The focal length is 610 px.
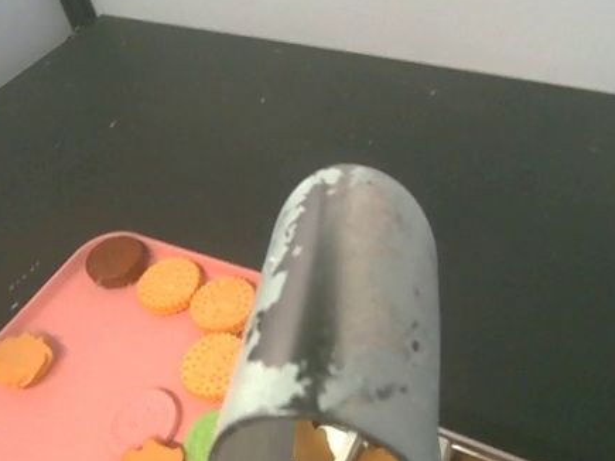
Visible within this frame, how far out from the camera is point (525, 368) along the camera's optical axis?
0.378 metres

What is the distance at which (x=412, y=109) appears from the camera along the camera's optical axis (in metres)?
0.578

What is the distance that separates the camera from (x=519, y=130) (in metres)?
0.533

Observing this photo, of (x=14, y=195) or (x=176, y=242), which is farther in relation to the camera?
(x=14, y=195)

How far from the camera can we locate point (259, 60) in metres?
0.682

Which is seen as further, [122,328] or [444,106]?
[444,106]

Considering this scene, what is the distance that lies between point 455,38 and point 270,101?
198 mm

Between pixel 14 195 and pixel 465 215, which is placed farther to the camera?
pixel 14 195

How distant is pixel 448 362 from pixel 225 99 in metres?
0.373

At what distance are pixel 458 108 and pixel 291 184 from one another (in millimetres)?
178

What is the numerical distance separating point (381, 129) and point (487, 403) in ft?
0.917

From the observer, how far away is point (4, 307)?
47.9cm

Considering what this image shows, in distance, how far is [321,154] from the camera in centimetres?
55.0

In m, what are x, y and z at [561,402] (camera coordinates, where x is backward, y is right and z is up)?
(-0.360, 0.150, -0.101)

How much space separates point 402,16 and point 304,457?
0.459 m

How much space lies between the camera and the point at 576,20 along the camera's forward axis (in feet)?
1.751

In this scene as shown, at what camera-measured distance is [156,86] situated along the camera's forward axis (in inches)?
26.52

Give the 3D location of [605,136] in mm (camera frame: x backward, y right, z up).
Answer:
(-511, 256, 81)

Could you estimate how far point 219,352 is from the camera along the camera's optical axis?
40.4 cm

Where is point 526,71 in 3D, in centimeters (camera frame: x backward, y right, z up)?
(-59.2, 21.8, 15.8)

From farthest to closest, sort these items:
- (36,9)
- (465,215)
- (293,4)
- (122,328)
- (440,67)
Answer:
(36,9), (293,4), (440,67), (465,215), (122,328)

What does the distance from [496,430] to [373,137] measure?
0.288m

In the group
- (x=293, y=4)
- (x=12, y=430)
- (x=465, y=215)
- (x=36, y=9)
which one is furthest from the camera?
(x=36, y=9)
